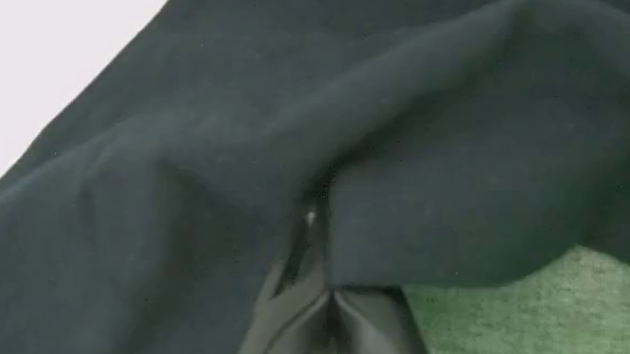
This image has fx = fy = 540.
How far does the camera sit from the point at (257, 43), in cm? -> About 12.4 cm.
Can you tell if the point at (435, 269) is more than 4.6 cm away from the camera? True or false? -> True.
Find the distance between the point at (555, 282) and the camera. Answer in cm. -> The point at (555, 282) sits about 9.8 cm away.
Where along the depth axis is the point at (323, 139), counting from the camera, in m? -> 0.101 m from the camera.
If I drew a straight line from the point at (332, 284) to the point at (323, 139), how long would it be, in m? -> About 0.029 m.
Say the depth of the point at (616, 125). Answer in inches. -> Roughly 3.7 in from the viewpoint.
